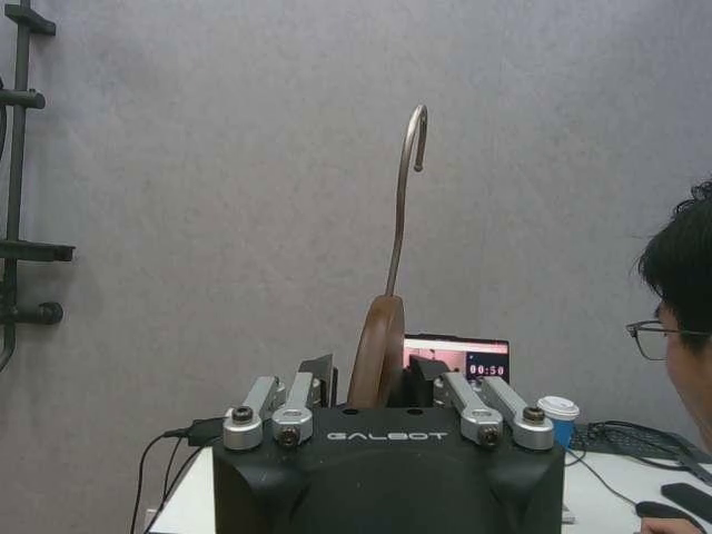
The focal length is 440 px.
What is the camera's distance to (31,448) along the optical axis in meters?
1.142

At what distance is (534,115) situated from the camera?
1145 mm

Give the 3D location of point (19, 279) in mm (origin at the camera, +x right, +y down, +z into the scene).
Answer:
(-855, 26, 1116)

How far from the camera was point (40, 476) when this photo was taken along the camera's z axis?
114.6cm

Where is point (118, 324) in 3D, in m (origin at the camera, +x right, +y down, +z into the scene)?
(-0.607, 0.142, 1.133)

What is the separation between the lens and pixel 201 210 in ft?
3.693

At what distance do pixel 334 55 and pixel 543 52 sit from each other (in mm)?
547

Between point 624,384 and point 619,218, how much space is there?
0.454 m

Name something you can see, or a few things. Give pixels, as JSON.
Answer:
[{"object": "hook", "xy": [403, 178]}]

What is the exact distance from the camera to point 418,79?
1.127 m

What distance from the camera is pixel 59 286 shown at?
112.4 centimetres

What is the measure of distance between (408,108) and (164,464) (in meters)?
1.122

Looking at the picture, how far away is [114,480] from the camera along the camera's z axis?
1.153m

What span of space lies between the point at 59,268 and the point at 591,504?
1325 millimetres

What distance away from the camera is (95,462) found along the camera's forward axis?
1.149 m
